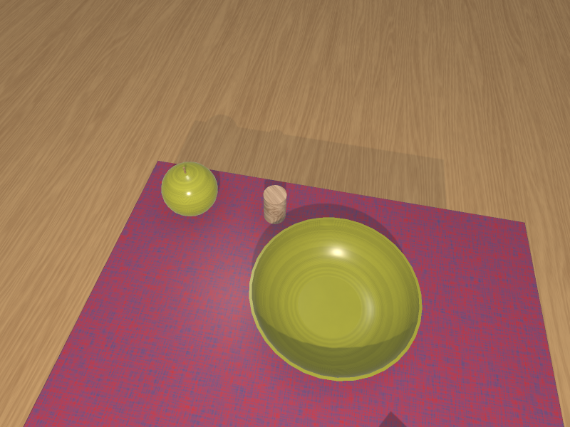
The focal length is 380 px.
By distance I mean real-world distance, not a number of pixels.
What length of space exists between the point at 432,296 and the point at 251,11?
2.19 meters

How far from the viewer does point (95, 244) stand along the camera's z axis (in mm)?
1336

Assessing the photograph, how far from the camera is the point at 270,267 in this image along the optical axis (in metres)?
0.46

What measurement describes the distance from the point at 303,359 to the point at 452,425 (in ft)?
0.54

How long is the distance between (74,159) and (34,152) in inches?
6.76

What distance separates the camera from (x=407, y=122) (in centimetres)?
173.2

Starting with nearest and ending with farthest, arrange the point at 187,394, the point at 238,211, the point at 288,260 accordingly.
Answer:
the point at 187,394, the point at 288,260, the point at 238,211

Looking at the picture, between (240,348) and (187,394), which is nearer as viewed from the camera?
(187,394)

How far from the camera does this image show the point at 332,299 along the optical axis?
1.530 ft

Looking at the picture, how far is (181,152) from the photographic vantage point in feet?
5.21

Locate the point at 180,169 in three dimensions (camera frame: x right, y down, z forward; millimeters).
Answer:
(-134, -57, 493)

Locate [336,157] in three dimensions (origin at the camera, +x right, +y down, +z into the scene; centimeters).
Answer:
(21.4, -23.2, 159.8)

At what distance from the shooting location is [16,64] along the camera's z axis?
187.7 cm

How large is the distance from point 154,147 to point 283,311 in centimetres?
132.6

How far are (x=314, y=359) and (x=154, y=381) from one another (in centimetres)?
17.4

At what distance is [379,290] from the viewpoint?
46.7 cm

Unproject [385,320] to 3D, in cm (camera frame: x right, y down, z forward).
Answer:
(11.6, 12.4, 44.4)

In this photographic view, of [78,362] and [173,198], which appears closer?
[78,362]

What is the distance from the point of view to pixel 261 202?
55.0cm

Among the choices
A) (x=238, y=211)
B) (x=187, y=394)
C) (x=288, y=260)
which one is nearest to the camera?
(x=187, y=394)

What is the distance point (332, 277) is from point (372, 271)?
5.1cm

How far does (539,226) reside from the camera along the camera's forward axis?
143.5 centimetres
